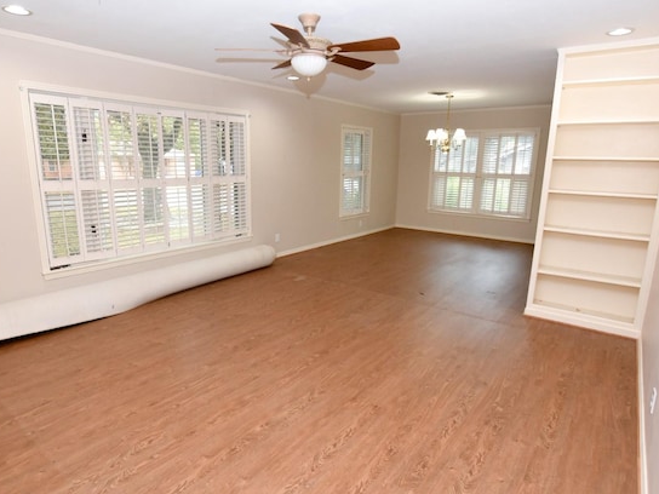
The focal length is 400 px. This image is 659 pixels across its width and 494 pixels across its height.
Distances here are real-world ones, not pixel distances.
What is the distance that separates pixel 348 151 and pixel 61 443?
20.4ft

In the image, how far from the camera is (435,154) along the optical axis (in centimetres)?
863

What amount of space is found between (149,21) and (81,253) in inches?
88.2

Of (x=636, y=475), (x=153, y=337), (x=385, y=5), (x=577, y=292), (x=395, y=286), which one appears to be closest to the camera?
(x=636, y=475)

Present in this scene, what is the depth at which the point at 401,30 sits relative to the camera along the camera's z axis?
313cm

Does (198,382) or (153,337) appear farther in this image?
(153,337)

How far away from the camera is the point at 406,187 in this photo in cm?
904

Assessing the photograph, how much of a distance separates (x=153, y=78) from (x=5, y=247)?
7.22 ft

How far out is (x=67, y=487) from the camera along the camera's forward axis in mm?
1789

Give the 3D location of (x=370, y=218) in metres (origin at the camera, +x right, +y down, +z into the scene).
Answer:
(0.82, -0.59, 8.34)

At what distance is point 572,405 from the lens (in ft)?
8.48

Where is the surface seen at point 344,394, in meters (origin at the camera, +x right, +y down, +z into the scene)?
(0.10, 0.96, 2.62)

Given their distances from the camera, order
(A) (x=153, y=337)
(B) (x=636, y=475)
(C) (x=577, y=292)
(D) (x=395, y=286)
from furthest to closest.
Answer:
(D) (x=395, y=286) → (C) (x=577, y=292) → (A) (x=153, y=337) → (B) (x=636, y=475)

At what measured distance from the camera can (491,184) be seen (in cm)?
814

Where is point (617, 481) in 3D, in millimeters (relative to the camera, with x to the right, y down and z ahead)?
(1369, 1119, 1980)

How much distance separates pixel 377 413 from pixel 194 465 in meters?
1.07

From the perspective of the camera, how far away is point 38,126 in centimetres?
342

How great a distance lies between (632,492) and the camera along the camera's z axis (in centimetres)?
192

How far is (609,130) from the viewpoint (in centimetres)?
363

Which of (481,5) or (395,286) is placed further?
(395,286)

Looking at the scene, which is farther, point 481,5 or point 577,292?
point 577,292

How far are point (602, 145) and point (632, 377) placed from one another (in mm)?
1972

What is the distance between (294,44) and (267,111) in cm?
319
